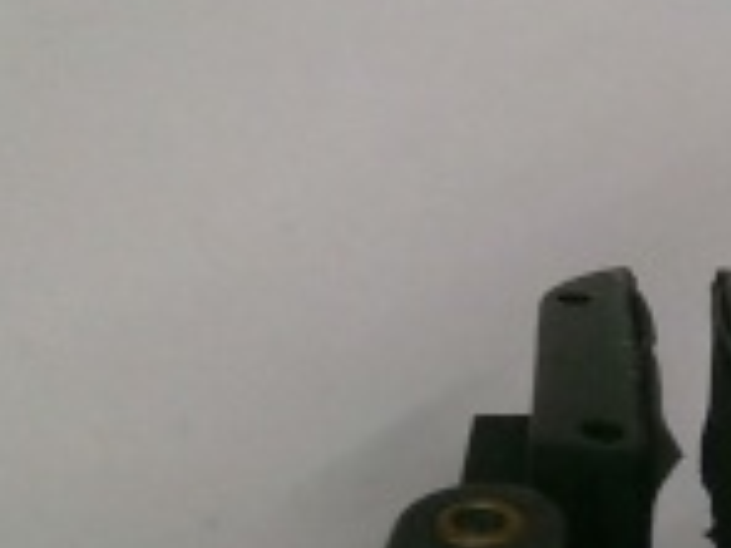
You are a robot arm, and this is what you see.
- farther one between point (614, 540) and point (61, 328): point (61, 328)
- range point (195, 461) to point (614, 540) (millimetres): 75
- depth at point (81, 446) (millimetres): 144
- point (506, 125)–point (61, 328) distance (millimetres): 66
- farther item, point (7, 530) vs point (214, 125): point (214, 125)
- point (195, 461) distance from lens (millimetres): 141
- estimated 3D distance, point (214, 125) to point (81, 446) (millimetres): 50
